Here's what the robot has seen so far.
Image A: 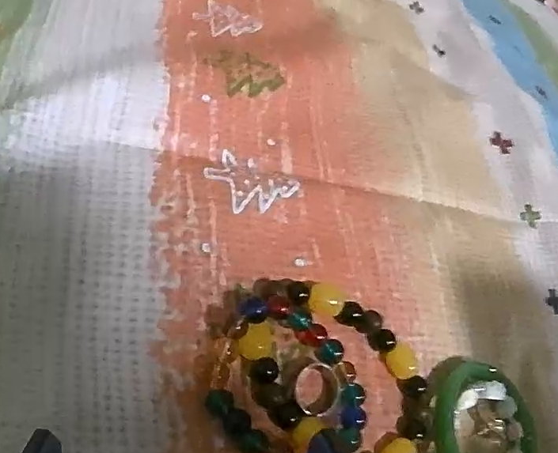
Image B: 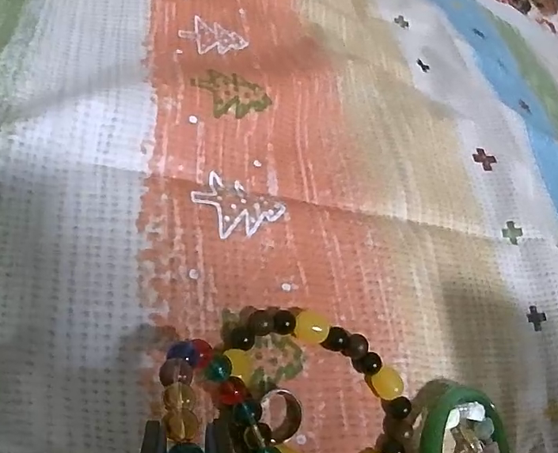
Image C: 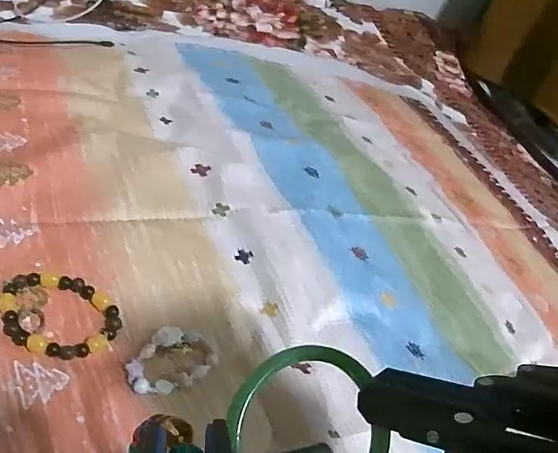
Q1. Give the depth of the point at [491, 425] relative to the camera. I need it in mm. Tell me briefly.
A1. About 149 millimeters.

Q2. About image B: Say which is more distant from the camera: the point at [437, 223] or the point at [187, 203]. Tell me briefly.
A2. I think the point at [437, 223].

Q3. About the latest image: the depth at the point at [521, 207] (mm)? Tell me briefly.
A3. I'd say 879 millimeters.

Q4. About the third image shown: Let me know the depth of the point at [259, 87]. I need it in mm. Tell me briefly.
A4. Close to 725 millimeters.

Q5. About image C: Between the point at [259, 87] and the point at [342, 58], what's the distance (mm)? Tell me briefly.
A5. Around 373 millimeters, point to point.

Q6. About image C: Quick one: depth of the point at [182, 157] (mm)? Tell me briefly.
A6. The camera is 497 millimeters from the point at [182, 157].

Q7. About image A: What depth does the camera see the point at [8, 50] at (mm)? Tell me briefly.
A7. The depth is 205 millimeters.

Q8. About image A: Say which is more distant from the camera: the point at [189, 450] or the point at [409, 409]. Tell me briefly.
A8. Farther: the point at [409, 409]

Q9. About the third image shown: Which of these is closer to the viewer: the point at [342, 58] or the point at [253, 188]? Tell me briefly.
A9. The nearer one is the point at [253, 188].

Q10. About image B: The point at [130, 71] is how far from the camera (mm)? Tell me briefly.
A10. Around 233 millimeters.

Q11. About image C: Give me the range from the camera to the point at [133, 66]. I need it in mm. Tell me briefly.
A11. It's about 627 millimeters away.

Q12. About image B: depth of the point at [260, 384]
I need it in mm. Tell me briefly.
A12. About 174 millimeters.

